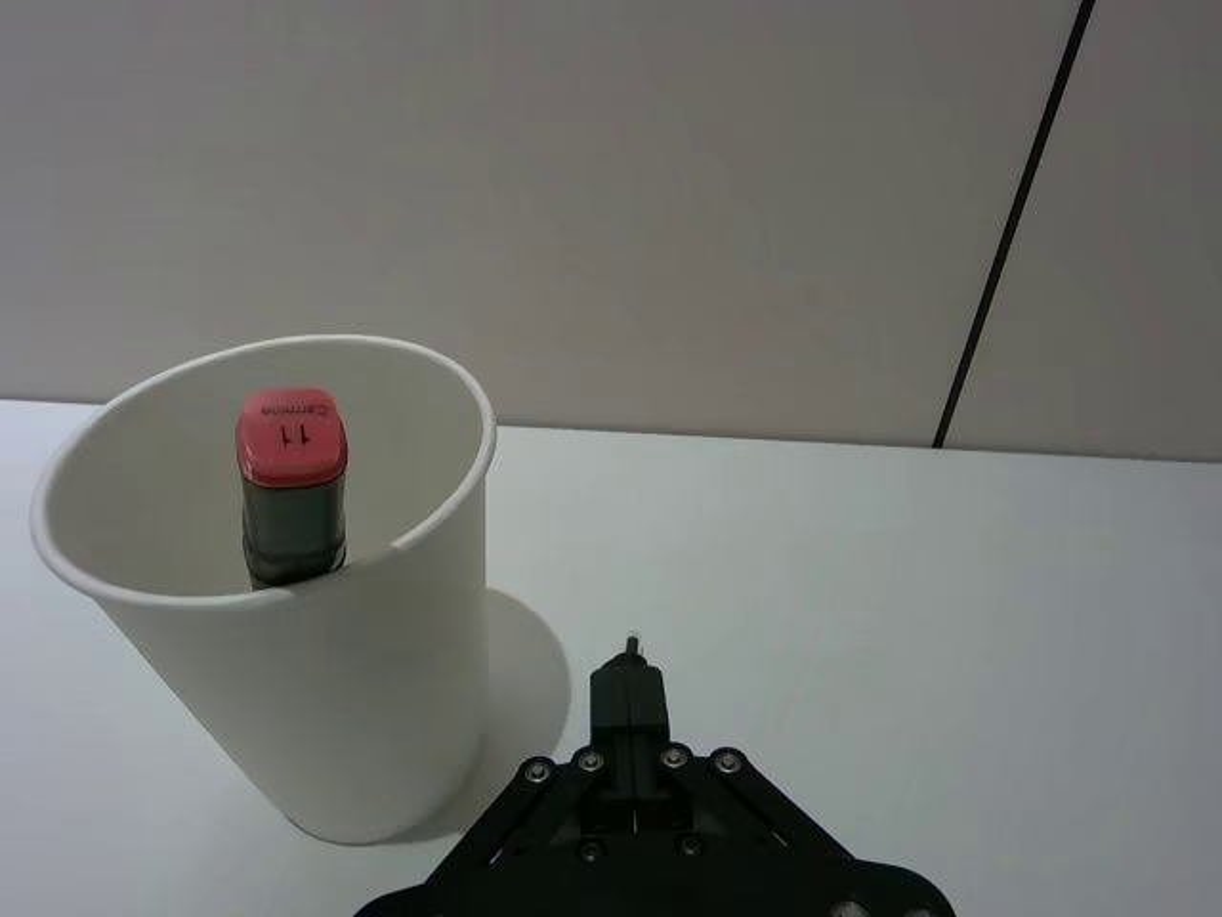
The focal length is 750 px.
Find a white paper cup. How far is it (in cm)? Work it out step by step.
Pixel: (340, 682)
Edges: (178, 694), (488, 400)
Apparent span = √((488 − 178)² + (694 − 400)²) = 427 px
Actual span ≈ 8.4 cm
Depth = focal length × actual span ÷ apparent span = 750 × 8.4 ÷ 427 = 14.8 cm
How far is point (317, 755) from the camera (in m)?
0.16
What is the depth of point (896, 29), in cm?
24.2
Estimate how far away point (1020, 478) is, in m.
0.31
